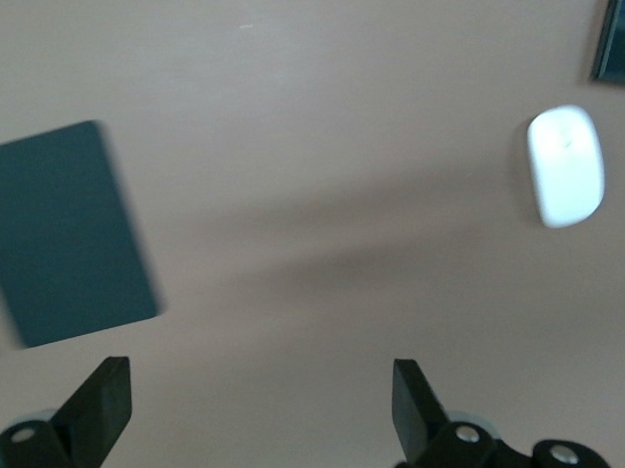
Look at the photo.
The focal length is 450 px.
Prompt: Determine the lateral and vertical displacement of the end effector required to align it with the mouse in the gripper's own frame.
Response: 10.6 inches right / 3.0 inches up

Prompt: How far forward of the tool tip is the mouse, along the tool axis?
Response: 10.2 inches

